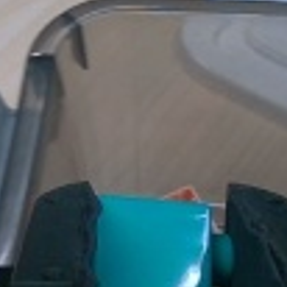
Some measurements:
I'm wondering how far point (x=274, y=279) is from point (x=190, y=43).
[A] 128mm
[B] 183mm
[B]
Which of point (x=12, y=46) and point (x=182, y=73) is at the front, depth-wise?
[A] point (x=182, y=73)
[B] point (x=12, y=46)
[A]
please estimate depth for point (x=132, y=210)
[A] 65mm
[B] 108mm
[B]
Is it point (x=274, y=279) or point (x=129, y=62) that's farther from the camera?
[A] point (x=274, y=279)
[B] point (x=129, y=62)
[B]
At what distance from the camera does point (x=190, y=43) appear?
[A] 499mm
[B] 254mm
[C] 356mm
[B]
